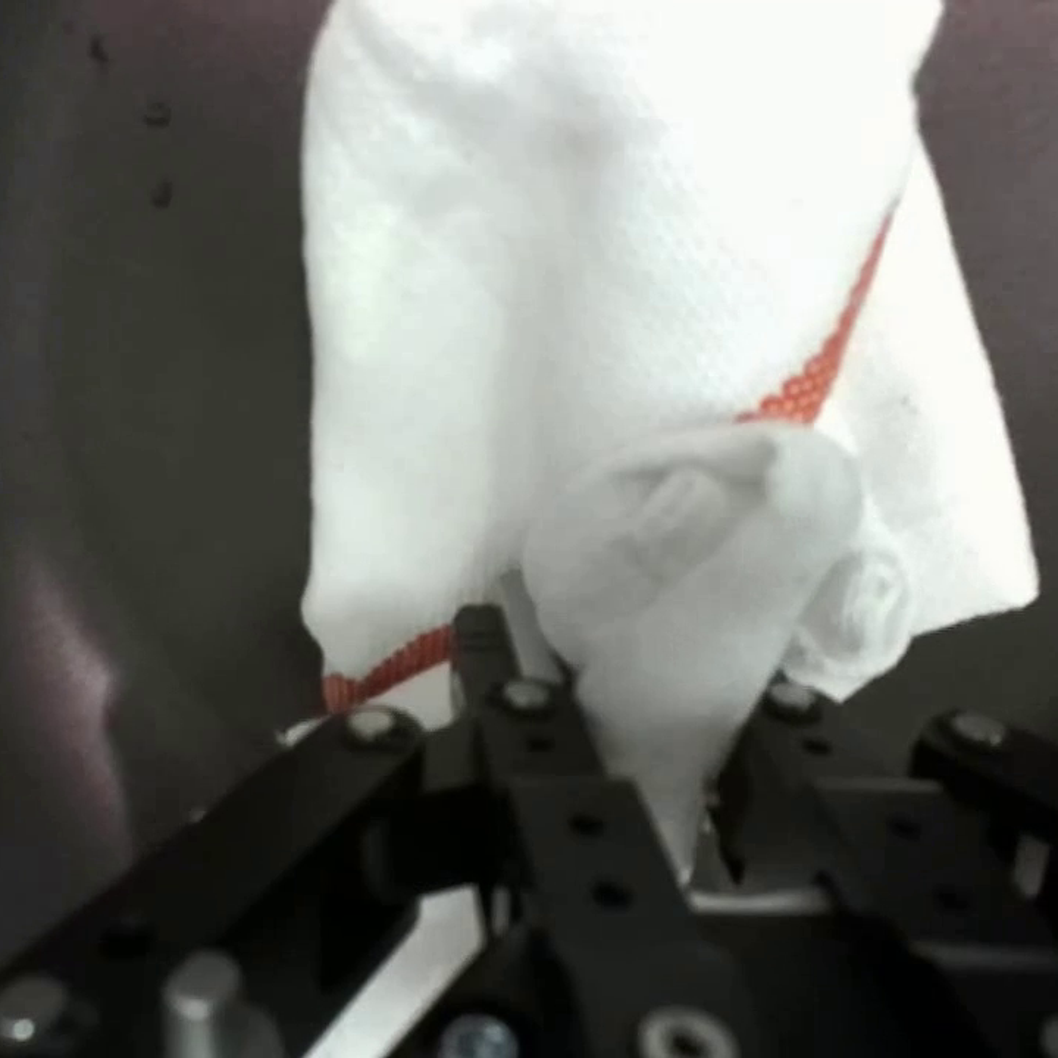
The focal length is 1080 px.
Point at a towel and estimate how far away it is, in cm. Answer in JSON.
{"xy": [635, 269], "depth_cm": 13.4}
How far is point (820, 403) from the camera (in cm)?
14.3
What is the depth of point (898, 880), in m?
0.090
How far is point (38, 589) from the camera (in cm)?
19.6
